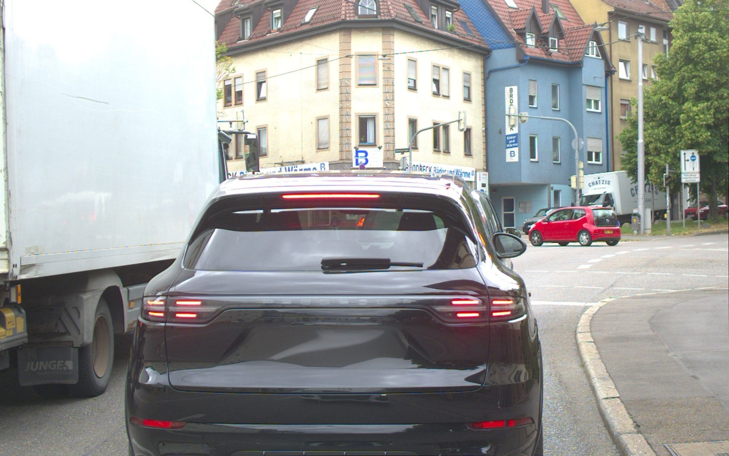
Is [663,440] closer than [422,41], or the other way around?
[663,440]

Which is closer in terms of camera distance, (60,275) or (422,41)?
(60,275)

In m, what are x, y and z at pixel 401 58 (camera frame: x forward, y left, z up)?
(69.10, -2.11, 8.71)

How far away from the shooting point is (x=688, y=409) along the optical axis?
343 inches

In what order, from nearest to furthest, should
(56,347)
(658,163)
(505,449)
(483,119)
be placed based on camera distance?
(505,449) → (56,347) → (658,163) → (483,119)

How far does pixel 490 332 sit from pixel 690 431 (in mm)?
2837

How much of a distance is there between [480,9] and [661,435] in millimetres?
73197

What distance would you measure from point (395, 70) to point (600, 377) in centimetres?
5937

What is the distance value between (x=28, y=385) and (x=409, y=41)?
6202 cm

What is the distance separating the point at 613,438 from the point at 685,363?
292 centimetres

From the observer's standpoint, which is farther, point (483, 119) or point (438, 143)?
point (483, 119)

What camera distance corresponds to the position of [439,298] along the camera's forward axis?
5.58 meters

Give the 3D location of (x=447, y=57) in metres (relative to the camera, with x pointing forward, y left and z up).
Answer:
(73.48, -4.79, 9.27)

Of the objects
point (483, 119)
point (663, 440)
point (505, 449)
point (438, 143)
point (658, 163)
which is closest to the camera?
point (505, 449)

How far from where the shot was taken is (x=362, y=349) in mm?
5600

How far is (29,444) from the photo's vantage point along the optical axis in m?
7.90

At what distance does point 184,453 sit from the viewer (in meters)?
5.60

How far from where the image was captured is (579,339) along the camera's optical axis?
541 inches

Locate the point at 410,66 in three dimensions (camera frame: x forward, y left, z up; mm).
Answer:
(69829, -2604, 8359)

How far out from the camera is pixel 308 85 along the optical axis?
72.2 meters

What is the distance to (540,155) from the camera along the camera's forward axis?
256 ft

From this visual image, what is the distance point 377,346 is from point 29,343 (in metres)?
4.19

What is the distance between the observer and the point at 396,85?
6909cm
